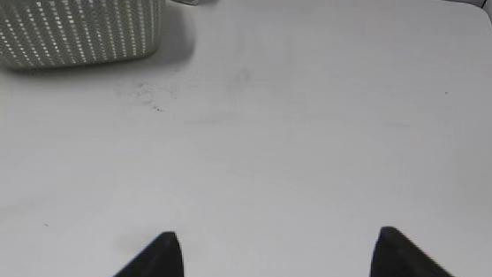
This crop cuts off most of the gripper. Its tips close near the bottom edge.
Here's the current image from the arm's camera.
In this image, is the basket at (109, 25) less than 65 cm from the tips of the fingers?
yes
